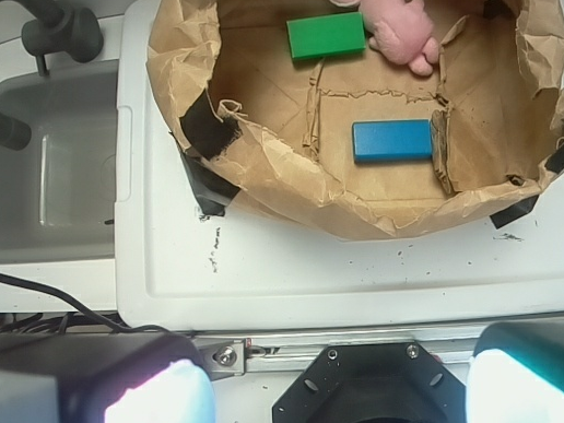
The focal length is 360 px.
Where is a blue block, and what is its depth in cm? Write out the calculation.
Location: (391, 140)
Endpoints: (353, 143), (431, 140)
Size in the image = √((431 - 353)² + (143 - 140)²) = 78 px
Physical size ≈ 6.2 cm
Depth = focal length × physical size / size in the image = 360 × 6.2 / 78 = 28.6 cm
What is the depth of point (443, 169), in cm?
27.6
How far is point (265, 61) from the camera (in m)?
0.305
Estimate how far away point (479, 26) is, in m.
0.293
